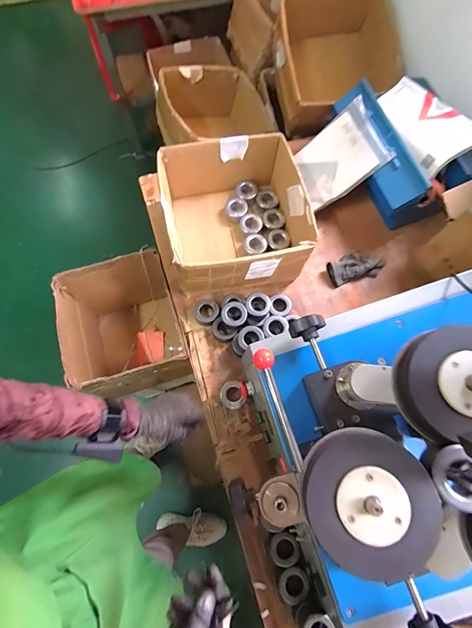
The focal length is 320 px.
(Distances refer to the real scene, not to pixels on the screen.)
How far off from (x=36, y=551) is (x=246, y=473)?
1.369 feet

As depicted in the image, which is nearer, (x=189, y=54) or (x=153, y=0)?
(x=153, y=0)

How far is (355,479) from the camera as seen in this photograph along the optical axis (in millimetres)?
333

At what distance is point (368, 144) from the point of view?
2.554ft

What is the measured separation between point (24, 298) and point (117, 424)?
1581 millimetres

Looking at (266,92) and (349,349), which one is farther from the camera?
(266,92)

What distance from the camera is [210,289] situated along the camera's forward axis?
0.792 meters

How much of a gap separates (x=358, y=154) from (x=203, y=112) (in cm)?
73.6

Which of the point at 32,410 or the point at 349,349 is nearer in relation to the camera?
the point at 32,410

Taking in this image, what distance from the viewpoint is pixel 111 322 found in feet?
3.659

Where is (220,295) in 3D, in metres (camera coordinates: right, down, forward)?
(-0.039, -0.047, 0.824)

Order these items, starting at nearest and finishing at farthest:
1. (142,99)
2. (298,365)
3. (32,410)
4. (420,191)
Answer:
(32,410), (298,365), (420,191), (142,99)

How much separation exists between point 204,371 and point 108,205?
4.965ft

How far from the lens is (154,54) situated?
50.46 inches

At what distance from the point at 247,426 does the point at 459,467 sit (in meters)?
0.468

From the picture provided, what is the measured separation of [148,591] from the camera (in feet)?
2.193

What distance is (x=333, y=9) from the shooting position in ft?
3.142

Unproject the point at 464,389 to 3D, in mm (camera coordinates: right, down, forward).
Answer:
(249, 83, 348)

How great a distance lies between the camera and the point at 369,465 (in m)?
0.336

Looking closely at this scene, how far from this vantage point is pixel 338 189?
0.845m

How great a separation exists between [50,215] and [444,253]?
6.487 feet

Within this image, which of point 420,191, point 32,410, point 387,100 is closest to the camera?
point 32,410

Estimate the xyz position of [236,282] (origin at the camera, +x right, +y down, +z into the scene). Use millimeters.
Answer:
(1, -78, 777)
